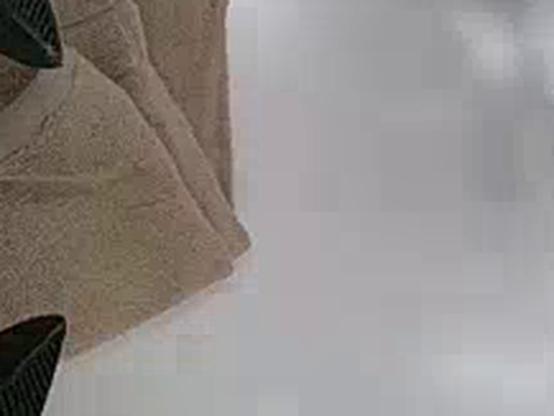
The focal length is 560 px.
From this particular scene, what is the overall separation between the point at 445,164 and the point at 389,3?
6.38 inches

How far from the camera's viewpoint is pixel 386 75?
47.6cm

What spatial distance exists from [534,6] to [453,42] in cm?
18.0

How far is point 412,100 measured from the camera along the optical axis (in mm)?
499

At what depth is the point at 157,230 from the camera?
29.9cm

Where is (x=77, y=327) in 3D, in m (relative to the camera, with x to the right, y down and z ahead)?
(-0.103, 0.062, 0.288)

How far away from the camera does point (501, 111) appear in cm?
59.8

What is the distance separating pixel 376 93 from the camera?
1.537 feet

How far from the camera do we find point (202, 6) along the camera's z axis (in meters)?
0.33

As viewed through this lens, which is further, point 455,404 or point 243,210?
point 455,404

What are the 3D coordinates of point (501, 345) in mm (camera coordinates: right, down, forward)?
(248, 152, 616)

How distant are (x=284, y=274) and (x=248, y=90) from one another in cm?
13.7

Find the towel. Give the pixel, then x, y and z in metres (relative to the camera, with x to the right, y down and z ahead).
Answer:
[111, 179], at (-0.083, -0.014, 0.278)

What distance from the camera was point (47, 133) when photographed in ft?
0.80

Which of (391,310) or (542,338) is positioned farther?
(542,338)

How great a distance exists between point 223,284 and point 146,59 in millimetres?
159

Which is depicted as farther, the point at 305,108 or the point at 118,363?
the point at 305,108

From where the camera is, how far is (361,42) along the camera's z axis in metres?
0.46
